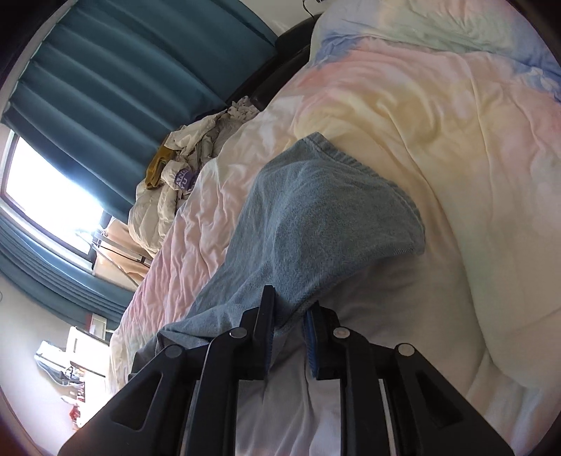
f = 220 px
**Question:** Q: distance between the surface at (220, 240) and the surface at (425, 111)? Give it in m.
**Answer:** 0.365 m.

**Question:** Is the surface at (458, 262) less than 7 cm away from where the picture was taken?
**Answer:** No.

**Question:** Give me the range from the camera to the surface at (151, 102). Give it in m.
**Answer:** 0.964 m.

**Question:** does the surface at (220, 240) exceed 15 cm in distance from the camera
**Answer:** Yes.

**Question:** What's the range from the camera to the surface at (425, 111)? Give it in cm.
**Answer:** 18.7 cm.

